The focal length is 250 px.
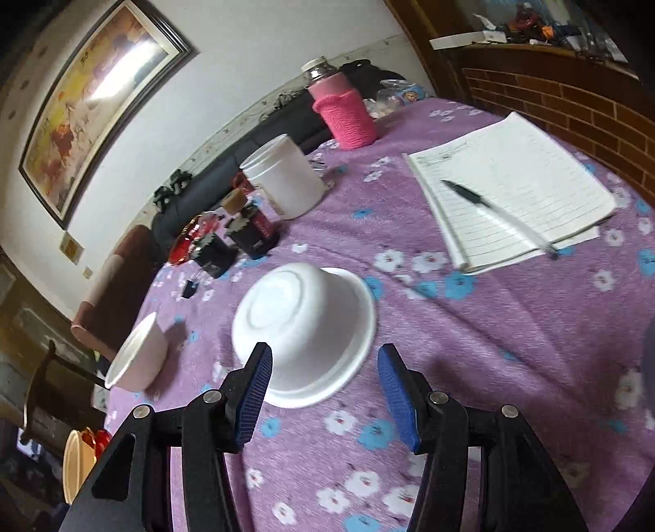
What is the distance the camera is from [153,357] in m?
0.280

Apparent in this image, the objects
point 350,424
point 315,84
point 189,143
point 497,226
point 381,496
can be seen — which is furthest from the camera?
point 189,143

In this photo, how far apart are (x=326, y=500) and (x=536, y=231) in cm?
23.9

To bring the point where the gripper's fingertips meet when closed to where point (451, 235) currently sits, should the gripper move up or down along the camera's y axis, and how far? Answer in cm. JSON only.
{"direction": "up", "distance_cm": 7.4}

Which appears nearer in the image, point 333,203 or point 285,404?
point 285,404

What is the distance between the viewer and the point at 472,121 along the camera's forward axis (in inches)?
10.46

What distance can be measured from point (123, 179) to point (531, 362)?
2.144 metres

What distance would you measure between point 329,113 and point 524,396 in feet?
1.480

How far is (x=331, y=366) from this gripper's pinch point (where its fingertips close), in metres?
0.044

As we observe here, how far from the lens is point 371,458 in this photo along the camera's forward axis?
0.398 ft

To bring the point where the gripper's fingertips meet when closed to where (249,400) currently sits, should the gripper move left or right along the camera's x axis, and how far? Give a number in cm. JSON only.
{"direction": "left", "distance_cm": 2.8}

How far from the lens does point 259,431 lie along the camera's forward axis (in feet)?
0.563

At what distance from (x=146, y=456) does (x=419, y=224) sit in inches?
9.55

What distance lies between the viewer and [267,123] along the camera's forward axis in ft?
3.891

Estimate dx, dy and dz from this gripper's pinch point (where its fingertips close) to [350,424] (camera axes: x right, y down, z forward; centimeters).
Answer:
(1.7, 5.4, 1.3)

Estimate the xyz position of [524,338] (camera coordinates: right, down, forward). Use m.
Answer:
(0.122, 0.033, 0.114)

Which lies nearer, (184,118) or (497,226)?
(497,226)

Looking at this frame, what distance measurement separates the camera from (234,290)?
0.320 meters

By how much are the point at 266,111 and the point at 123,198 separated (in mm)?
1251

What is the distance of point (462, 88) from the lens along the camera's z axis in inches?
32.48

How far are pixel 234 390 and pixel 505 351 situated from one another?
0.476 ft

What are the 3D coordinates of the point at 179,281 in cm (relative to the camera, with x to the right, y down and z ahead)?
(-31.1, -0.4, 48.5)

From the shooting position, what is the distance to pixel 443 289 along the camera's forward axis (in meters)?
0.167

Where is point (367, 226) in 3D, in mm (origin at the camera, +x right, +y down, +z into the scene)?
(46, -59, 253)

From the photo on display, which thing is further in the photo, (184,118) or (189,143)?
(189,143)

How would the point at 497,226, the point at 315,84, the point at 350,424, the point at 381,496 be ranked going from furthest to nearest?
the point at 315,84
the point at 497,226
the point at 350,424
the point at 381,496

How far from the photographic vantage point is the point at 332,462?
0.131 metres
